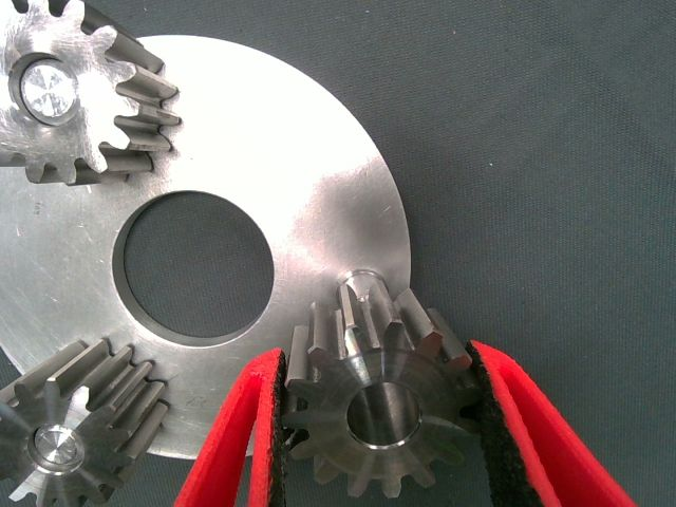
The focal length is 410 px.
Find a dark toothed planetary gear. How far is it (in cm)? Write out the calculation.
Pixel: (381, 382)
Opposite edges: (288, 372), (473, 402)
Size in the image = sqrt((473 - 288)^2 + (402 - 372)^2) = 187 px
Real size ≈ 3.9 cm
Distance from the camera = focal length * real size / size in the image = 410 * 3.9 / 187 = 8.6 cm
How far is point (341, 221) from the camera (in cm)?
13.1
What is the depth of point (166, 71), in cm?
11.7
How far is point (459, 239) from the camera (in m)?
0.14
